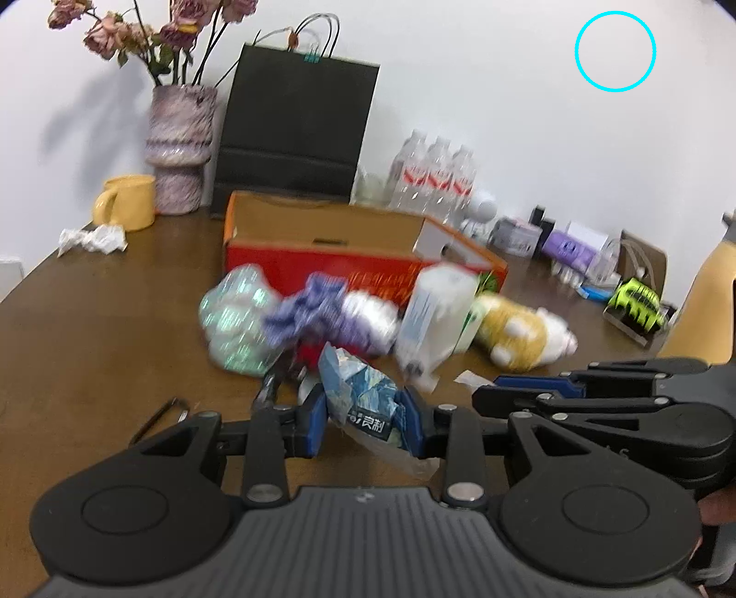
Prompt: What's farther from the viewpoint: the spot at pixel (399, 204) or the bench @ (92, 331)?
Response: The spot at pixel (399, 204).

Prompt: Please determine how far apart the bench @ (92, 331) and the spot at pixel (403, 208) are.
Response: About 65.5 cm.

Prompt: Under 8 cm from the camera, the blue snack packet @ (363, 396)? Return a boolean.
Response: False

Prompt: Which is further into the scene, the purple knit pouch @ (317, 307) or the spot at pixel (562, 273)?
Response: The spot at pixel (562, 273).

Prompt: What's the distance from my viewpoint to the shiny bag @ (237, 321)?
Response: About 22.9 cm.

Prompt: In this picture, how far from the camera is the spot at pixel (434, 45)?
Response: About 60.2 cm.

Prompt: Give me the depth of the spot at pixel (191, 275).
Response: About 36.9 cm.

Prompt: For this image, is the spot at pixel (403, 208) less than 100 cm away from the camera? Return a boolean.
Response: True

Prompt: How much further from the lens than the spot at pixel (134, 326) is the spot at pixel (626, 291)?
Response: About 32.8 cm.

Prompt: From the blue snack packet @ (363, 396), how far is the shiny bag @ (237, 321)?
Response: About 13.1 cm.

